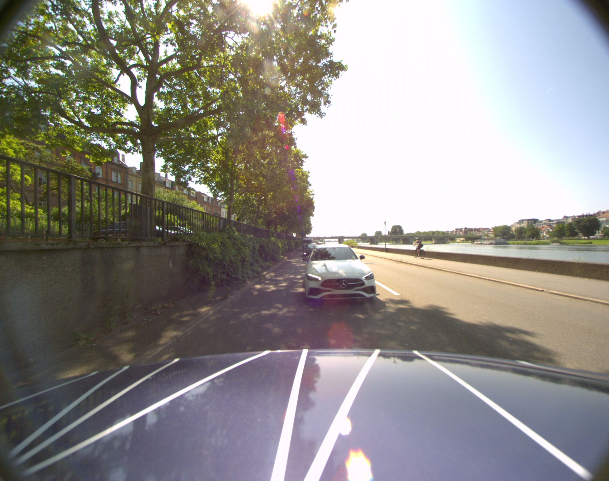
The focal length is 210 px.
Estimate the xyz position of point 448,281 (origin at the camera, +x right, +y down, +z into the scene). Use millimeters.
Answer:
(5871, 1568, 8777)

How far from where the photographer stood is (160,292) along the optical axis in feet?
15.7

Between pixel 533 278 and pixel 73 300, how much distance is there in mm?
13488

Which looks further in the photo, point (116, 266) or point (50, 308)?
point (116, 266)

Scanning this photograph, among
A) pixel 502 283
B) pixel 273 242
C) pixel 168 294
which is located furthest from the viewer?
pixel 273 242

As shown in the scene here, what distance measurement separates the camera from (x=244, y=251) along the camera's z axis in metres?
9.00

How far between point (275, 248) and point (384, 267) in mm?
8497

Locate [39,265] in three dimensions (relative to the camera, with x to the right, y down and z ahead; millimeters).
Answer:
(-3318, 284, 2665)

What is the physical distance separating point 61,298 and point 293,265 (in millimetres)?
12805

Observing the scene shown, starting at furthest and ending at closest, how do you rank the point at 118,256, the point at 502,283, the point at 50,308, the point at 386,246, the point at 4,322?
1. the point at 386,246
2. the point at 502,283
3. the point at 118,256
4. the point at 50,308
5. the point at 4,322

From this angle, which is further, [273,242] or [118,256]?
[273,242]

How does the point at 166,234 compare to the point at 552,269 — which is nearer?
the point at 166,234

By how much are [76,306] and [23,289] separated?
0.68 meters

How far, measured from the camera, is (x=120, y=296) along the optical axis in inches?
149

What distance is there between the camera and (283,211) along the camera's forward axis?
3403 centimetres

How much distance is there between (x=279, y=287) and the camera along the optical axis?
807 cm

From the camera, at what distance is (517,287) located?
720 centimetres

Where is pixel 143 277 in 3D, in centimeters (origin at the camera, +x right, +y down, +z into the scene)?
(-330, 70, 436)

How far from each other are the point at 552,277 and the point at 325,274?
32.4 feet

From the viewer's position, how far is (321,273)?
19.0 ft

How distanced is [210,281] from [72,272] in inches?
115

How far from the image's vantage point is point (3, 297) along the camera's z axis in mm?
2349

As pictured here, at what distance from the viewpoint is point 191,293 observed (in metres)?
6.07
